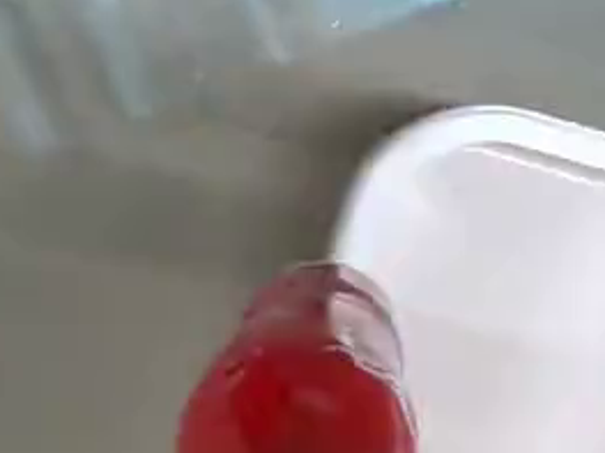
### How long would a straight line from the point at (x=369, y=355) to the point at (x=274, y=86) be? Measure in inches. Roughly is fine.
13 inches

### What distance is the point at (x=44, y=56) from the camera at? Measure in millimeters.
511 millimeters

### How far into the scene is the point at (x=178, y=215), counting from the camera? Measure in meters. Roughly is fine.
0.53 meters

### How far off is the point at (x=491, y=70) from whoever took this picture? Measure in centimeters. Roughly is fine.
49 centimeters

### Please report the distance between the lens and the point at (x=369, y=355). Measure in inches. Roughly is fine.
7 inches

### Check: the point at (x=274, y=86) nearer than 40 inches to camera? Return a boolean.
true

